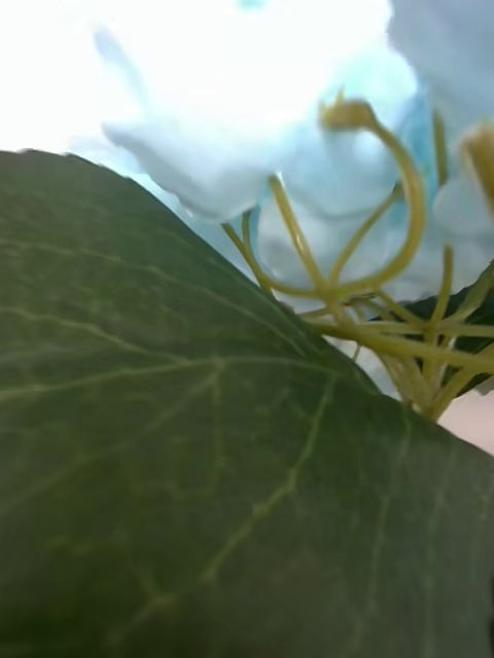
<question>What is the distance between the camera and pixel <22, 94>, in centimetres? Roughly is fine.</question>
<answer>Close to 12 centimetres.</answer>
